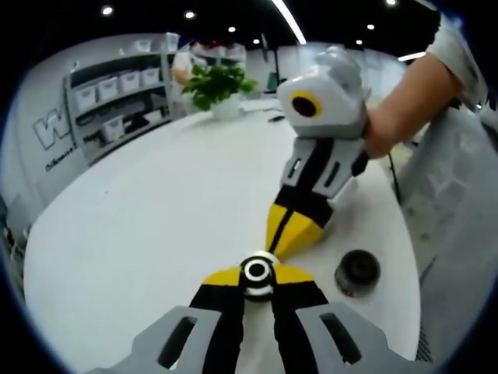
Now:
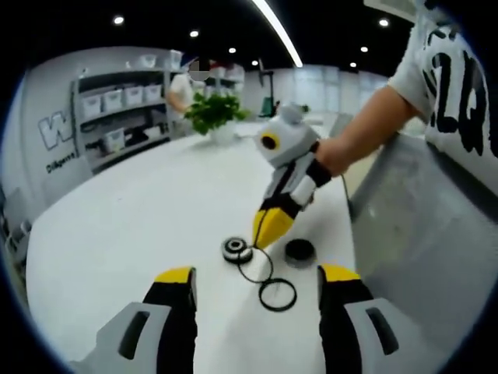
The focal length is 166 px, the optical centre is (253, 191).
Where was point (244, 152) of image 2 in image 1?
[252, 127]
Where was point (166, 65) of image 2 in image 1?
[162, 47]
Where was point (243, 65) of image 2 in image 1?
[245, 43]
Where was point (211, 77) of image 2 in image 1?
[211, 57]
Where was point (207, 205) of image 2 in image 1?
[210, 196]
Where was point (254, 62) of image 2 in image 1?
[255, 41]
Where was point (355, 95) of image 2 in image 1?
[362, 73]
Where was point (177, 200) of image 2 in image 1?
[171, 190]
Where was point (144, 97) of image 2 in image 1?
[141, 82]
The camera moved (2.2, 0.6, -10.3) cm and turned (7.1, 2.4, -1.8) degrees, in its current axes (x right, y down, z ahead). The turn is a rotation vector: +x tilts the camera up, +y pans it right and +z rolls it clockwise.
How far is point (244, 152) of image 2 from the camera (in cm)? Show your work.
Match in image 1: (252, 127)
Lens distortion: small
Corrected for the turn = (252, 127) rotated by (-7.1, -2.4, 1.8) degrees = (247, 150)
Disparity in x = 247 - 244 = 3 px, too small to triangulate
Depth by eye ≈ 70.8 cm
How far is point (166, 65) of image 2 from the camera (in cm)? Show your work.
Match in image 1: (162, 47)
Lens distortion: too large to triangulate
Depth by eye ≈ 169.4 cm
